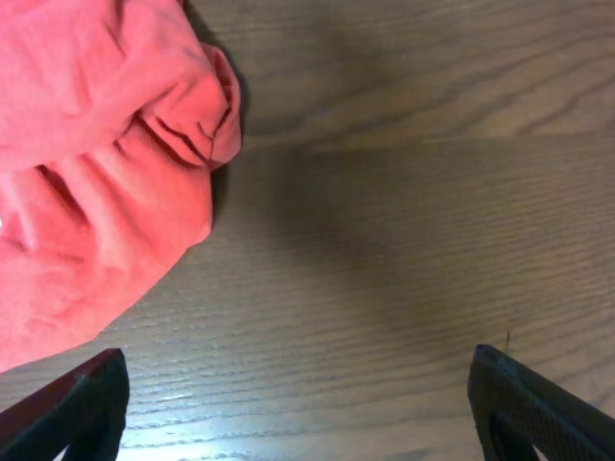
- Give the 3D distance separating point (x=133, y=88) and point (x=172, y=365). Answer in mm. Roughly is fine. Say it as you would aloud.
- one hundred fifty-eight millimetres
- Can you tell how far point (x=133, y=88) is from the camera (mm)? Roughly is fine. Say it as you would aloud.
- two hundred thirty-four millimetres
- Distance of point (x=106, y=401) relative to point (x=355, y=438) (mm)? Roughly is fine. Say it as you would aloud.
- one hundred eighty-three millimetres
- I need to know: is point (x=563, y=427) nearer the camera than point (x=172, y=365) is? Write 1 for yes and 0 for no.
- 1
- farther from camera: point (x=355, y=438) than point (x=106, y=401)? Write 1 for yes and 0 for no.
- 1
- Which is nearer in depth, point (x=442, y=80) or point (x=153, y=45)?
- point (x=153, y=45)
- What's the as-the-crow-flies distance from point (x=563, y=427) to point (x=153, y=45) (mm)? Roughly is fine. Say it as you would aloud.
- two hundred fifty-five millimetres
